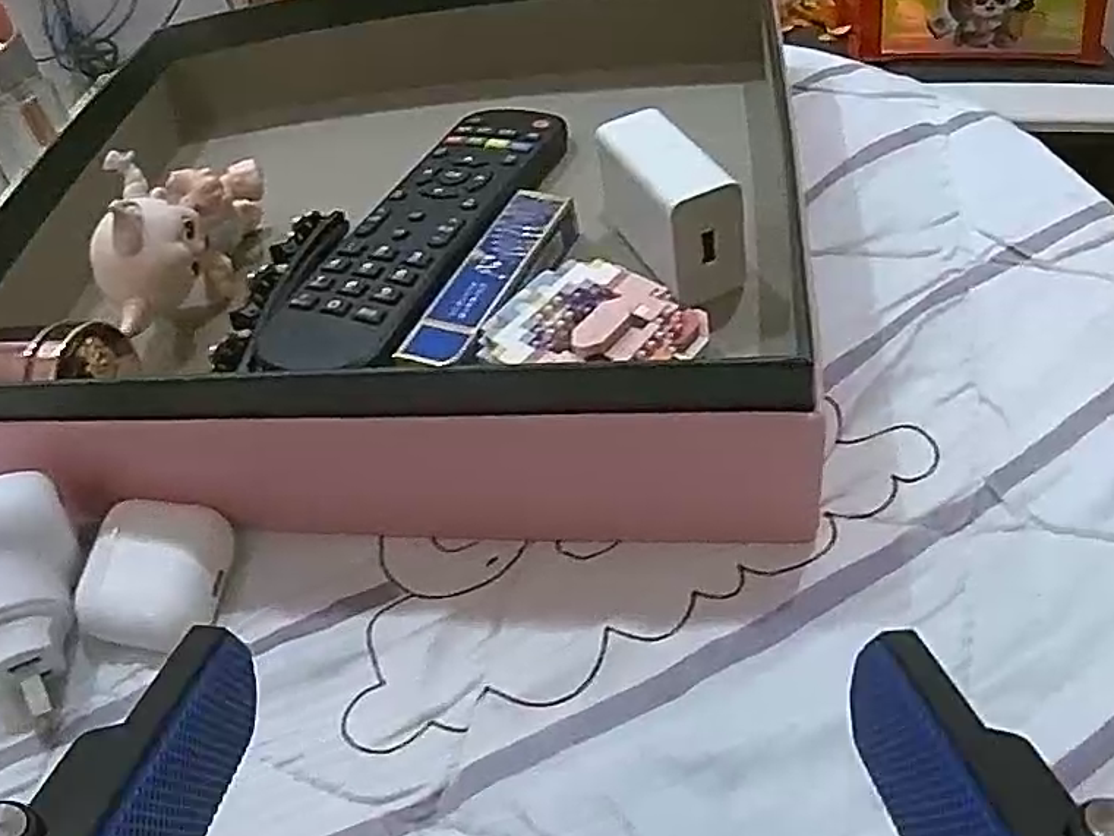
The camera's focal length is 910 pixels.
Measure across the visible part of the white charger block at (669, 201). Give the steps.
True size ≈ 6.4 cm
Edge pixels: (599, 126), (744, 281)
Size in pixels = √((744 - 599)² + (281 - 126)²) = 212 px
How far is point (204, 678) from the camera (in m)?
0.098
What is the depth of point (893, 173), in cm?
29.1
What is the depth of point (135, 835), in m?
0.075
